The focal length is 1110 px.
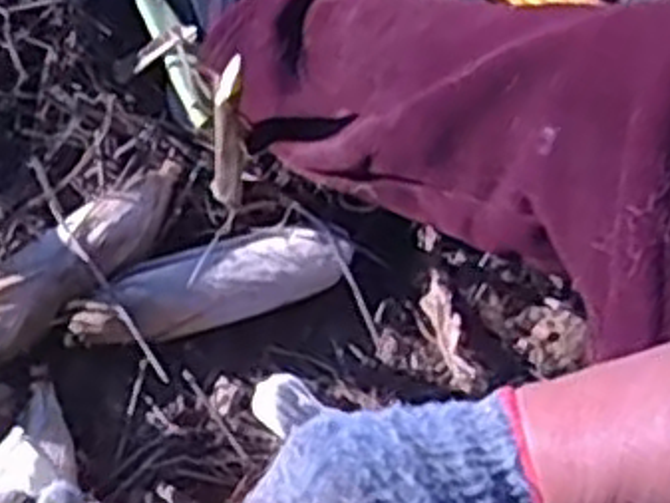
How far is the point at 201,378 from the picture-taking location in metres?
0.868

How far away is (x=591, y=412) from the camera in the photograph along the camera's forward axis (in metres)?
0.449

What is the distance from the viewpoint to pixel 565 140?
0.625 meters

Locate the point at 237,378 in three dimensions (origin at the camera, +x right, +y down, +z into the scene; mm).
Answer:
(-78, 101, 875)

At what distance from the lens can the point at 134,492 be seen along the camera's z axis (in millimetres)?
818

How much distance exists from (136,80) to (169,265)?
0.166m

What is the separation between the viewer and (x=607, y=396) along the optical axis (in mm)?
449

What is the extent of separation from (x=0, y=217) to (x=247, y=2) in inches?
10.54

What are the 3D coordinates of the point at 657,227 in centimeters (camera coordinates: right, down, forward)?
(15.2, -1.1, 55.4)

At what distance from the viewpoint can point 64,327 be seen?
84.1cm

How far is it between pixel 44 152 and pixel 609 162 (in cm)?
49.6

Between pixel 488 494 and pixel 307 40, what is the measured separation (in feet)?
1.573

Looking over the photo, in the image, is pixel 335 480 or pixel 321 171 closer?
pixel 335 480

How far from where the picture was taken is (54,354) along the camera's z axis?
84.3cm

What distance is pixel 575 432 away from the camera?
450 mm

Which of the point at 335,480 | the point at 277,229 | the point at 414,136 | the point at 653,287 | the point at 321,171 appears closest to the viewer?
the point at 335,480

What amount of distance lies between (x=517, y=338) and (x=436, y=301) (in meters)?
0.072

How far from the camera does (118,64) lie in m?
0.907

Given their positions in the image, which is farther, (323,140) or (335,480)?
(323,140)

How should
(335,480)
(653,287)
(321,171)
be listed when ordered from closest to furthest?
(335,480) < (653,287) < (321,171)

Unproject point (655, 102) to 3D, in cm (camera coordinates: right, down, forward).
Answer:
(15.6, -7.3, 57.6)

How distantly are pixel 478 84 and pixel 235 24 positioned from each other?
0.833ft

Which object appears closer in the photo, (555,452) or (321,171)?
(555,452)
